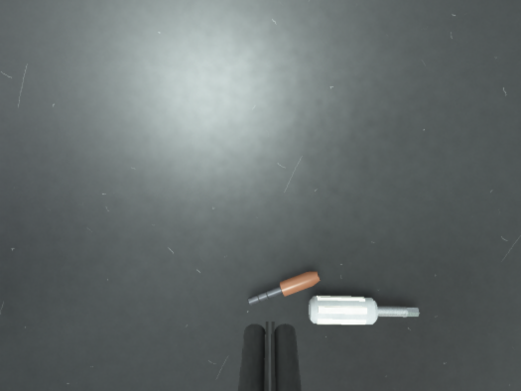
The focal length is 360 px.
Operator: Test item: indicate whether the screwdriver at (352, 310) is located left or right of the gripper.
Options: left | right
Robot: right
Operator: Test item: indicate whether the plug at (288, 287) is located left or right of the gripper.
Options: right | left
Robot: right
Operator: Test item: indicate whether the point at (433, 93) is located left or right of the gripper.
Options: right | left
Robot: right
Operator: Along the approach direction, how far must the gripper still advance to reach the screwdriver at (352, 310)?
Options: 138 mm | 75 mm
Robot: 138 mm
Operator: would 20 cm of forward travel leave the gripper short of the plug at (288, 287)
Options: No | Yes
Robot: No
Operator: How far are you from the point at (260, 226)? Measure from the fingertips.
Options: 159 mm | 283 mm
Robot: 159 mm
